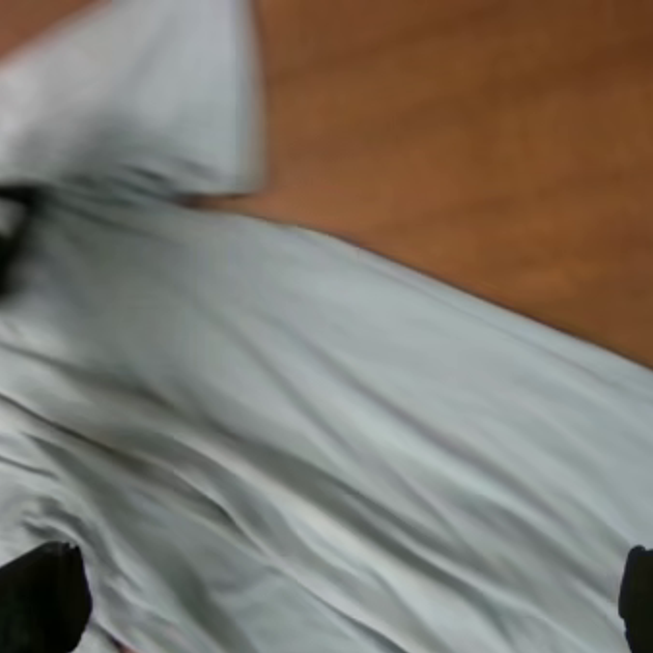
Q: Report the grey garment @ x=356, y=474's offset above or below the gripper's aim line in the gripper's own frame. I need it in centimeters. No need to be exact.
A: 13 centimeters down
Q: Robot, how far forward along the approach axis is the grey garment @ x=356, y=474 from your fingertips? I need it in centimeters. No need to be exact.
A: About 21 centimeters
